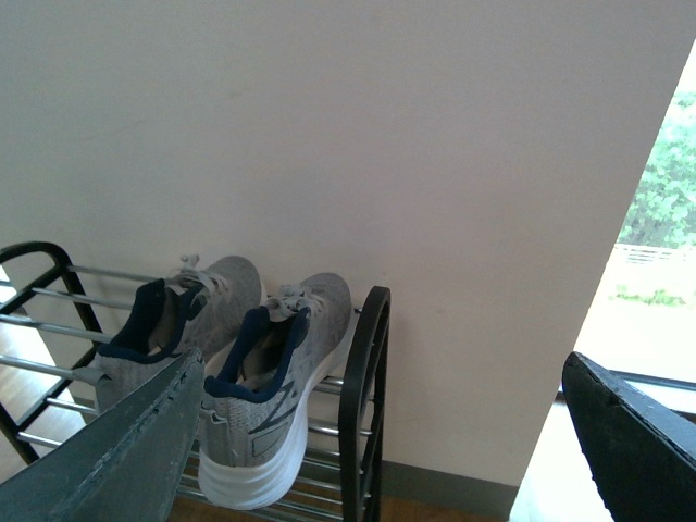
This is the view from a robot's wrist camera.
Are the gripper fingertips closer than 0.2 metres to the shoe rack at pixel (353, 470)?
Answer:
No
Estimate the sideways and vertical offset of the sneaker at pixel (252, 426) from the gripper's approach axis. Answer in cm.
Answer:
Left: 7.3 centimetres; down: 17.0 centimetres
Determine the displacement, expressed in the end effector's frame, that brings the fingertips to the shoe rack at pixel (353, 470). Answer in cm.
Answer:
Left: 0.3 centimetres; down: 31.3 centimetres; forward: 18.8 centimetres
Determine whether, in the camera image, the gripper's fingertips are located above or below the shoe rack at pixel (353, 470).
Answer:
Above
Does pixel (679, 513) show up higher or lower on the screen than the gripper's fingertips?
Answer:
Lower
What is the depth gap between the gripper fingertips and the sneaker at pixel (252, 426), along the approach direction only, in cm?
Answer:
12.2 centimetres
